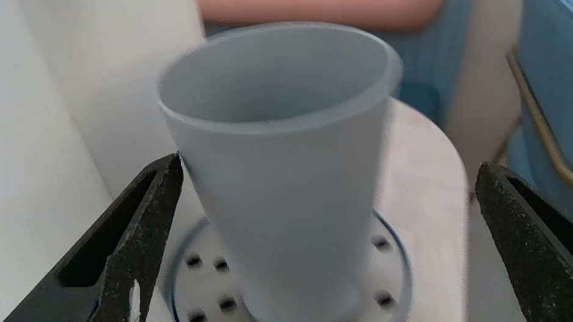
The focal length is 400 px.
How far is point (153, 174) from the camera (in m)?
0.123
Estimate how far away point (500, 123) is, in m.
1.128
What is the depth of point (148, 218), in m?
0.103
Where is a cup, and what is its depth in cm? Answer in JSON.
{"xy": [275, 98], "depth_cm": 17.7}
